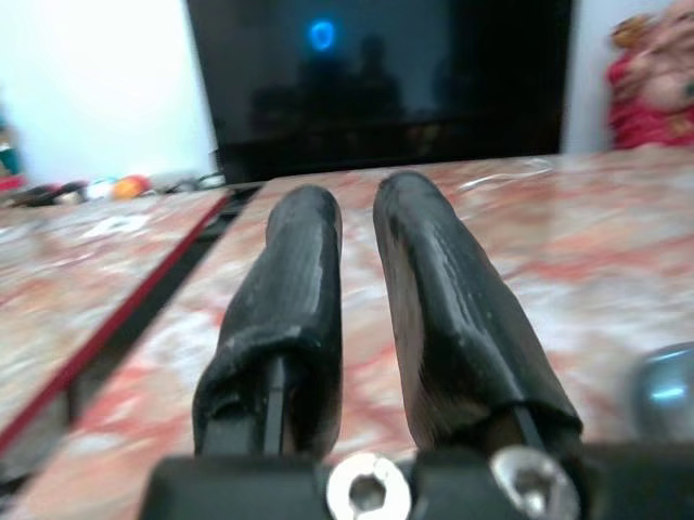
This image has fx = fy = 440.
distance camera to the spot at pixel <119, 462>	30.9 centimeters.
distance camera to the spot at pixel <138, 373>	40.2 centimeters.
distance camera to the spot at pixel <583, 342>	36.5 centimeters.
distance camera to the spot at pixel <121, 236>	81.4 centimeters.
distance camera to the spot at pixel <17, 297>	59.5 centimeters.
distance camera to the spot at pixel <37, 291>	60.9 centimeters.
